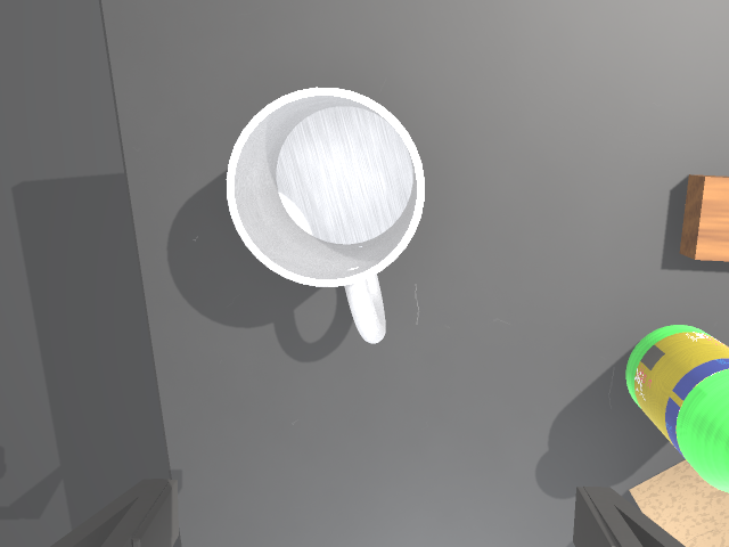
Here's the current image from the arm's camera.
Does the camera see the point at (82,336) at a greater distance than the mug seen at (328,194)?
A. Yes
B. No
A
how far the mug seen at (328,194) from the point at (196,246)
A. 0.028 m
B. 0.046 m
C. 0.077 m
C
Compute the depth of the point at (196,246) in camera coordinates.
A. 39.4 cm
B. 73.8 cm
A
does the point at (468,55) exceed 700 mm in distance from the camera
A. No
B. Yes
A
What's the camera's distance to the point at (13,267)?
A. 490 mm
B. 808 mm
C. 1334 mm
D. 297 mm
C
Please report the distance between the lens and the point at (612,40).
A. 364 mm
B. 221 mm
A
